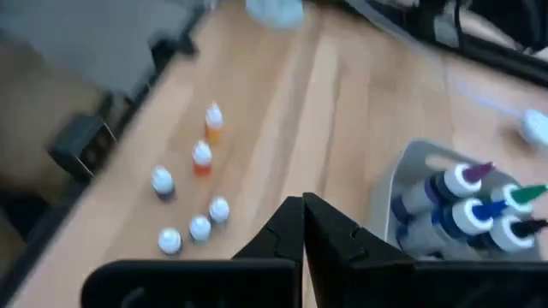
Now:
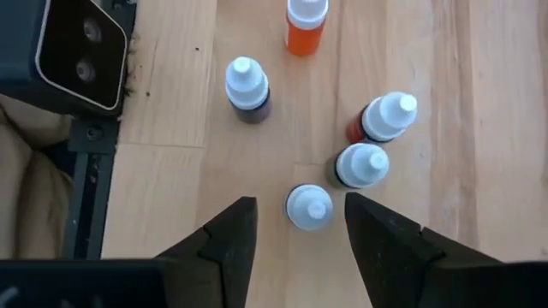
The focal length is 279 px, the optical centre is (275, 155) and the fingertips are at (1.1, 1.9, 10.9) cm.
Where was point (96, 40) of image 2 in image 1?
[102, 146]
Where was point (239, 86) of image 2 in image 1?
[158, 182]
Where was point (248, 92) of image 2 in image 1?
[162, 186]
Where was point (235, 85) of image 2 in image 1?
[157, 181]
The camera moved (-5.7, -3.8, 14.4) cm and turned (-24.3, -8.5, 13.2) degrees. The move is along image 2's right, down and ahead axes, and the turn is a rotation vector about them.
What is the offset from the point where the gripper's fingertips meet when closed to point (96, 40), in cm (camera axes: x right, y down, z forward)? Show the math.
Match in image 1: (102, 146)
Lens distortion: small
With the camera's turn undone = (102, 146) rotated by (24.3, 8.5, -13.2) degrees = (133, 62)
Parallax in x = 133 - 96 = 37 px
Pixels from centre = 133 - 275 = -142 px
Depth = (focal length × move right - pixels from centre × move ahead) / parallax = (279 × (-5.7) - (-142) × 14.4) / 37 = (-1590.3 - (-2044.8)) / 37 = 454.5 / 37 = 12.3 cm
Right of the camera = (x - centre x) × depth / focal length = (96 - 275) × 12.3 / 279 = -7.9 cm
Down from the camera = (y - centre y) × depth / focal length = (40 - 155) × 12.3 / 279 = -5.1 cm
From the fingertips = (right, down, depth) - fingertips = (-7.9, -5.1, 12.3) - (1.1, 1.9, 10.9) = (-9.0, -7.0, 1.4) cm
If I closed now, would that point be between the fingertips? no
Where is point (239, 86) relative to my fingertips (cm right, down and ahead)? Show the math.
Match in image 1: (158, 182)
Lens distortion: small
With the camera's turn undone = (158, 182) rotated by (24.3, 8.5, -13.2) degrees = (197, 84)
Parallax in x = 197 - 239 = -42 px
Pixels from centre = 197 - 275 = -78 px
Depth = (focal length × move right - pixels from centre × move ahead) / parallax = (279 × (-5.7) - (-78) × 14.4) / (-42) = (-1590.3 - (-1123.2)) / (-42) = -467.1 / (-42) = 11.1 cm
Right of the camera = (x - centre x) × depth / focal length = (239 - 275) × 11.1 / 279 = -1.4 cm
Down from the camera = (y - centre y) × depth / focal length = (86 - 155) × 11.1 / 279 = -2.7 cm
From the fingertips = (right, down, depth) - fingertips = (-1.4, -2.7, 11.1) - (1.1, 1.9, 10.9) = (-2.5, -4.6, 0.2) cm
If I closed now, would that point be between the fingertips? no
